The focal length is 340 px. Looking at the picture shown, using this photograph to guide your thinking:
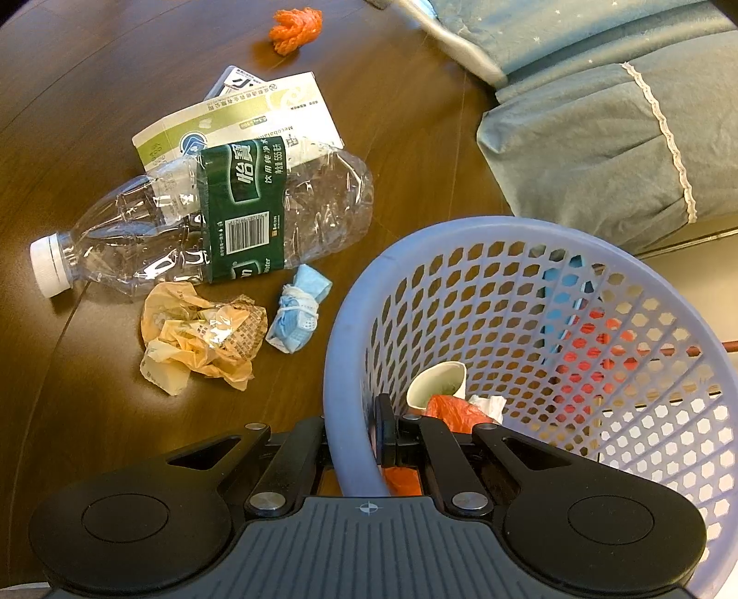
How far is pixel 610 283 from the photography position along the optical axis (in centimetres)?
17.0

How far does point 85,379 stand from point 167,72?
259 mm

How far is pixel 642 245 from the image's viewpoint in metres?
0.499

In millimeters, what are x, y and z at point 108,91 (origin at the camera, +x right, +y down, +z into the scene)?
(-204, -188, 185)

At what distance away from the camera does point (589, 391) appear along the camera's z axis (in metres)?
0.219

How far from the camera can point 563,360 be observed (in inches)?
8.79

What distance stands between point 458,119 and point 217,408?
0.558 m

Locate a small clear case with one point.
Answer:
(235, 83)

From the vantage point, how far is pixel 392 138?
378 millimetres

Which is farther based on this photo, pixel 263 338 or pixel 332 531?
pixel 263 338

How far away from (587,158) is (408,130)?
1.101 ft

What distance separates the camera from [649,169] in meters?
0.402

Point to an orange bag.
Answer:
[456, 409]

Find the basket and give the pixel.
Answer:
[350,332]

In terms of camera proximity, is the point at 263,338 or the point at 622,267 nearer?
the point at 622,267

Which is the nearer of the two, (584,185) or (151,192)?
(151,192)

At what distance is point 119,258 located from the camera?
0.174 meters

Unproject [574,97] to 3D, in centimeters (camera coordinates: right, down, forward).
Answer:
(36.7, -39.2, 44.3)

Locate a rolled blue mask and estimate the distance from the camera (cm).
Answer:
(300, 308), 23.2 cm

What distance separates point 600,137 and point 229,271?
600mm

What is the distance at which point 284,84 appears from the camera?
0.659 ft

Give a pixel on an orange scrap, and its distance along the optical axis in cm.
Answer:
(295, 25), 26.0 cm

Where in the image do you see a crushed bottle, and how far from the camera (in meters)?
[199,230], 0.200 meters
